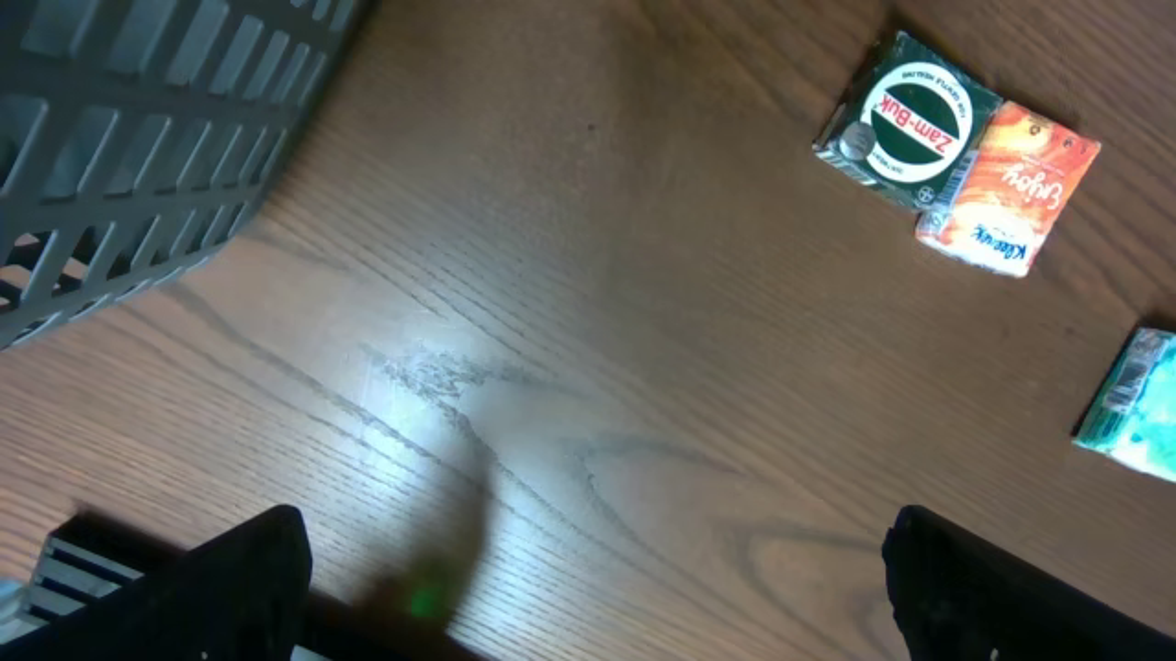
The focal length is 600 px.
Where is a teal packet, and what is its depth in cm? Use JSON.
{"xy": [904, 127], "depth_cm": 28.8}
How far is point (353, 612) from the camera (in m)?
0.367
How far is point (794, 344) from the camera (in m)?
0.336
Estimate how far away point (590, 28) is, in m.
0.295
